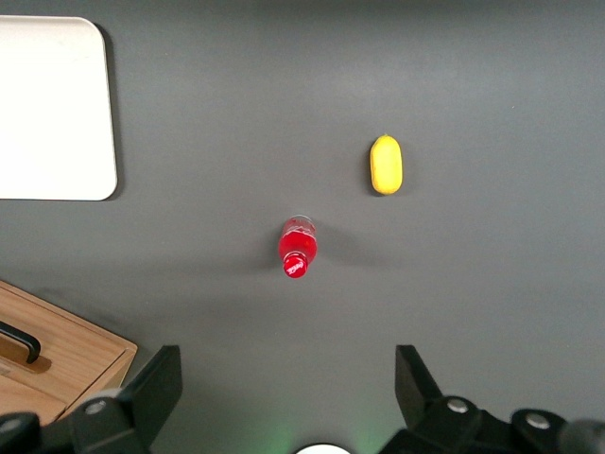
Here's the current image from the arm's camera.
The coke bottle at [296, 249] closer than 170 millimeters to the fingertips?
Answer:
No.
